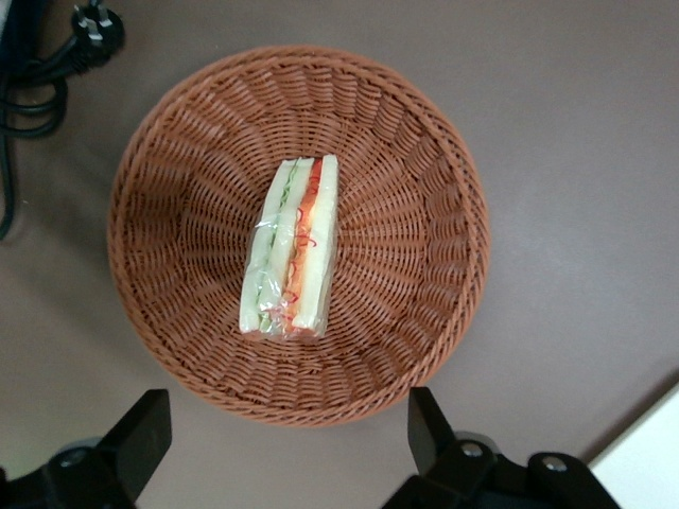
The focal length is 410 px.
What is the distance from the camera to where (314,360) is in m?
0.370

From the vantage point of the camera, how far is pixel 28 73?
1.124 feet

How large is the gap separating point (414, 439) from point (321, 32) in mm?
324

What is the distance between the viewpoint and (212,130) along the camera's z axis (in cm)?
33.4

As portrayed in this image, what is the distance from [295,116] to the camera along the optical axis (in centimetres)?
33.7

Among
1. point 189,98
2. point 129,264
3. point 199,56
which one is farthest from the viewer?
point 199,56

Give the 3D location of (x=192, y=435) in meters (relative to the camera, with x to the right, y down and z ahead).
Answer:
(-0.147, 0.173, 0.403)

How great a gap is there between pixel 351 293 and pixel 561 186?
0.200 metres

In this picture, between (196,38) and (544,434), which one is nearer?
(196,38)

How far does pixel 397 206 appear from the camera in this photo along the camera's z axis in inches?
13.44

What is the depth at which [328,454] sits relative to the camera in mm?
397

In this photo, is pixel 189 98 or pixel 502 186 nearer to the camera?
pixel 189 98

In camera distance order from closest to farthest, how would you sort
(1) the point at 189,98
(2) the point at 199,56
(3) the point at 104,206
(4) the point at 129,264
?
(1) the point at 189,98 < (4) the point at 129,264 < (2) the point at 199,56 < (3) the point at 104,206

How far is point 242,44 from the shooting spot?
345mm

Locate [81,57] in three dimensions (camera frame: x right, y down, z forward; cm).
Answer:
(-21.6, -16.7, 33.8)

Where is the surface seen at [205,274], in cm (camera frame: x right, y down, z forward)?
(-12.1, 1.2, 36.3)

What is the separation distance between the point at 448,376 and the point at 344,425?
0.109 meters

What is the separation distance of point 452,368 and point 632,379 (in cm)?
16.1

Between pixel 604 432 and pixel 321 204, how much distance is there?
33.5cm

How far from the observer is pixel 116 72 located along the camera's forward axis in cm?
35.4

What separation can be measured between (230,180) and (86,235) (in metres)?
0.152

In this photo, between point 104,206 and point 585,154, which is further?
point 104,206

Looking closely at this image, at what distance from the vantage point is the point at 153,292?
1.126 feet
